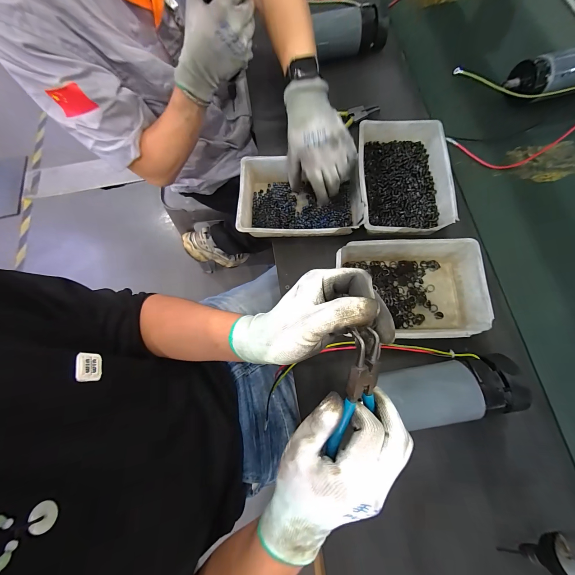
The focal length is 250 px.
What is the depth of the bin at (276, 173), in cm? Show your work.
Endpoints: (238, 202), (363, 202)
Real size ≈ 21.7 cm
Apparent size = 363 - 238 = 125 px
Distance from the camera = focal length * real size / apparent size = 250 * 21.7 / 125 = 43.4 cm
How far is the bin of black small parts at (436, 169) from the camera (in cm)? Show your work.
Endpoints: (409, 120), (409, 235)
Real size ≈ 19.9 cm
Apparent size = 235 - 120 = 115 px
Distance from the camera = focal length * real size / apparent size = 250 * 19.9 / 115 = 43.3 cm
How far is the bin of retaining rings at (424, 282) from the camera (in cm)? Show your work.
Endpoints: (336, 266), (483, 263)
Real size ≈ 22.3 cm
Apparent size = sqrt((483 - 336)^2 + (266 - 263)^2) = 147 px
Distance from the camera = focal length * real size / apparent size = 250 * 22.3 / 147 = 37.9 cm
